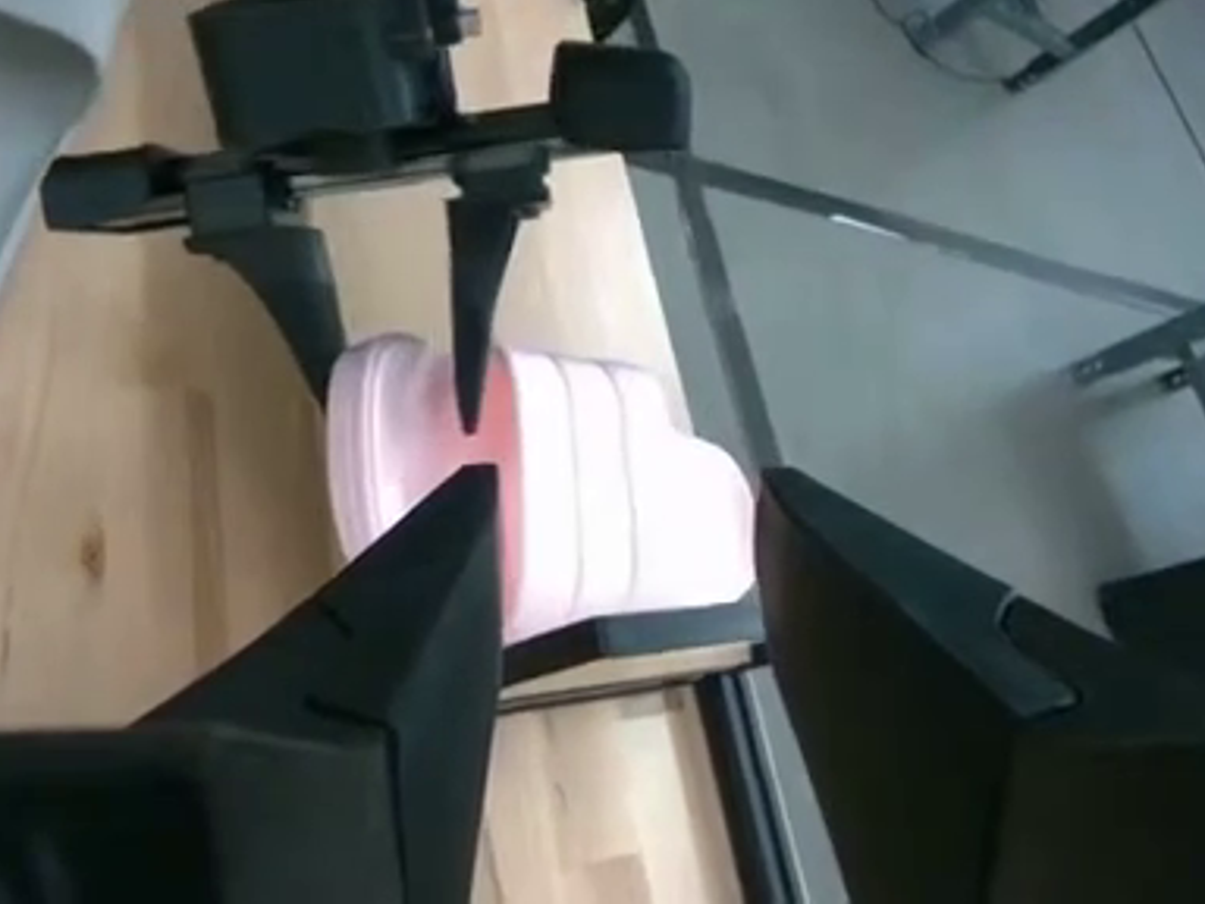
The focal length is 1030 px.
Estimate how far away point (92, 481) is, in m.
0.377
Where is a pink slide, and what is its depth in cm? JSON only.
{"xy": [585, 415], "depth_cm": 29.8}
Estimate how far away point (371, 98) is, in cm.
24.6
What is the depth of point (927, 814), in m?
0.072
